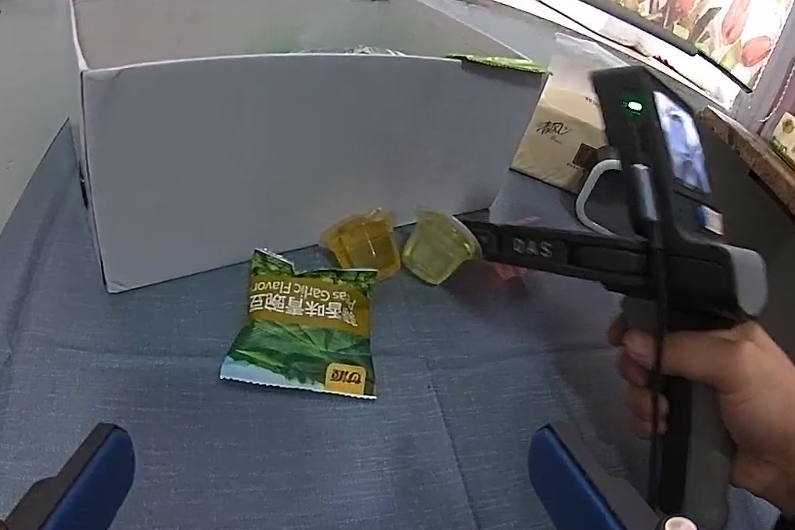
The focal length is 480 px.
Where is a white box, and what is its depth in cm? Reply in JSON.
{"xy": [223, 140], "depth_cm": 20.0}
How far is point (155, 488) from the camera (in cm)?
16.9
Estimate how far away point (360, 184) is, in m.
0.266
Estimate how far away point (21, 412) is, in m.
0.174
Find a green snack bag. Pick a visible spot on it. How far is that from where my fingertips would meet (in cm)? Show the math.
Where the fingertips would meet: at (334, 413), depth: about 13.1 cm
Green snack bag: at (305, 334), depth: about 22.0 cm
Ahead = object depth - fingertip depth = 22.0 - 13.1 = 8.9 cm
Right of the fingertips: about -1.3 cm
Down from the fingertips: about -1.3 cm
Straight-line distance = sqrt(ahead^2 + right^2 + down^2) = sqrt(8.9^2 + (-1.3)^2 + (-1.3)^2) = 9.1 cm
